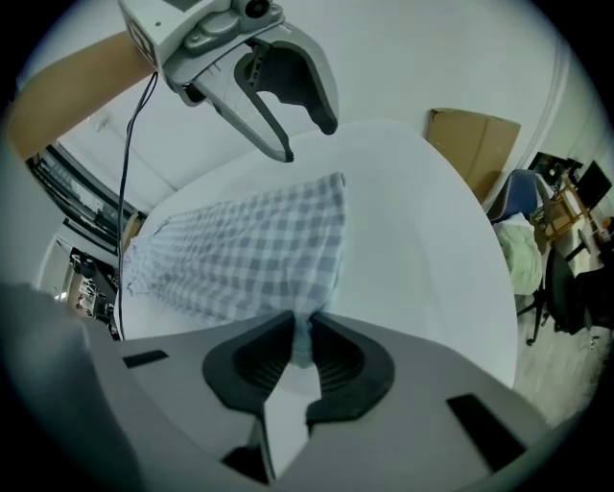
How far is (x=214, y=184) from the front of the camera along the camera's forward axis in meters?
0.315

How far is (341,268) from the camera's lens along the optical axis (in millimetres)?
120

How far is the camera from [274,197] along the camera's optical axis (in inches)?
7.49

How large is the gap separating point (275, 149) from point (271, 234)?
85 mm

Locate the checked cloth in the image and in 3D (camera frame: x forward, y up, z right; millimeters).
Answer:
(250, 251), at (153, -10, -59)

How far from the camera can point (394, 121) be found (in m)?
0.212

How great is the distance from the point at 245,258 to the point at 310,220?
0.269 feet

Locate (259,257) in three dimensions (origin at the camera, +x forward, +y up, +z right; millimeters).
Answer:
(148, -15, -47)

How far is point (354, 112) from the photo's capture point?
0.335 m

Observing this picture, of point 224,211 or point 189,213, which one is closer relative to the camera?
point 224,211

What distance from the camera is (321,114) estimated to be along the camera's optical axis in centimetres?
9.6

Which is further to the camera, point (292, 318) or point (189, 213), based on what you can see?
point (189, 213)

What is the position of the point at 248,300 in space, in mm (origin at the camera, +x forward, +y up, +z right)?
(132, -57, -55)

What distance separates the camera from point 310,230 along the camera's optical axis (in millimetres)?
143

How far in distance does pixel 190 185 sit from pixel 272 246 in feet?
1.636

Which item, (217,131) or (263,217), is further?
(217,131)

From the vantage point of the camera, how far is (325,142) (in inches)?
9.20

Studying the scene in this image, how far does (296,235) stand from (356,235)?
0.058m
